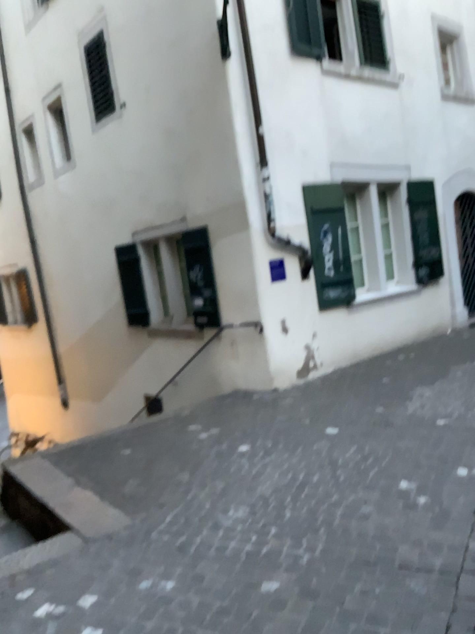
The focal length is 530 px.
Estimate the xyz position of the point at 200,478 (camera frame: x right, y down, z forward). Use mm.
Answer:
(-281, 1312, 4172)

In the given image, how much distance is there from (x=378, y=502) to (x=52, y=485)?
2.69m

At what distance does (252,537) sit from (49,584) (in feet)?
3.73

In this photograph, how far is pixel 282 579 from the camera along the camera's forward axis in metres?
2.65

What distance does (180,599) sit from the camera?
2.57 meters

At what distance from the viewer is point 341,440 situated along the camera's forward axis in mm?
4621

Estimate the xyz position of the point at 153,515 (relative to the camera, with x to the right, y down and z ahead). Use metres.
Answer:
(-0.56, 1.39, 3.63)

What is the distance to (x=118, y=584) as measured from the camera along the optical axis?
2.78 meters

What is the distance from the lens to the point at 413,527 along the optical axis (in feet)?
10.1

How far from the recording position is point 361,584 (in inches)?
100

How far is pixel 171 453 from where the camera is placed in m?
4.88

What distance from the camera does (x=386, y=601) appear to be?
7.87ft

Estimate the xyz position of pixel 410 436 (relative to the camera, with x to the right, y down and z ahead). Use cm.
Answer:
(149, 108, 457)

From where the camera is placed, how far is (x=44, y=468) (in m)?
4.97
